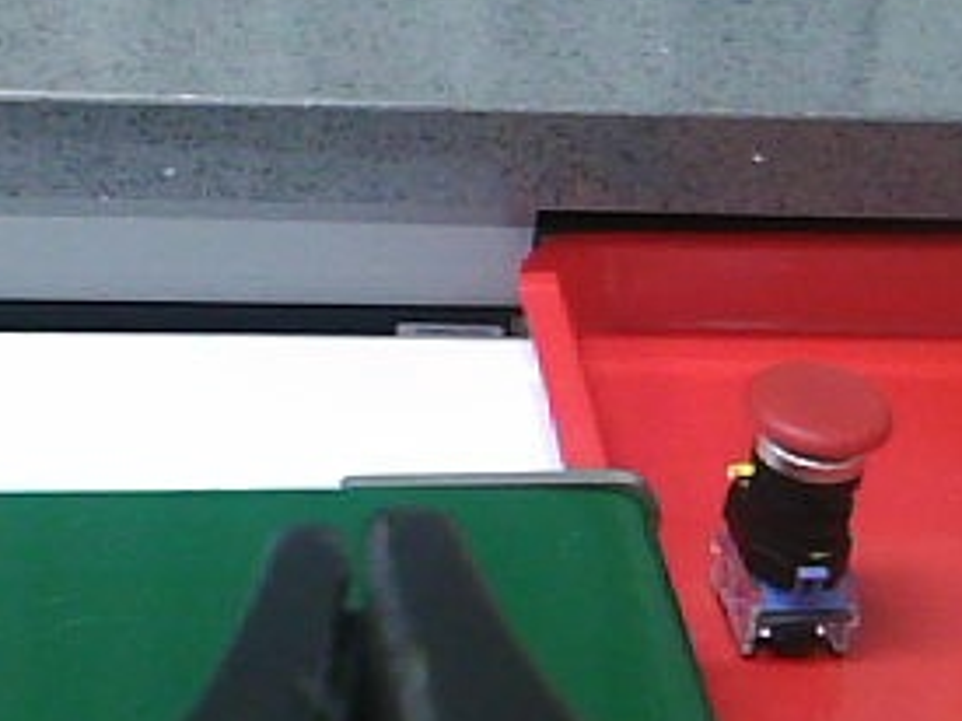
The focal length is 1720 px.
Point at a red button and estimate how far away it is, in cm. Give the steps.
Pixel: (823, 414)
Edges: (753, 411), (890, 411)
Span in the image = 890 - 753 = 137 px
Real span ≈ 3.5 cm
Depth = focal length × real span / span in the image = 1720 × 3.5 / 137 = 43.9 cm
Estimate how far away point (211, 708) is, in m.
0.087
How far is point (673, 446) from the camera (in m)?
0.563
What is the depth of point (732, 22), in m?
0.638
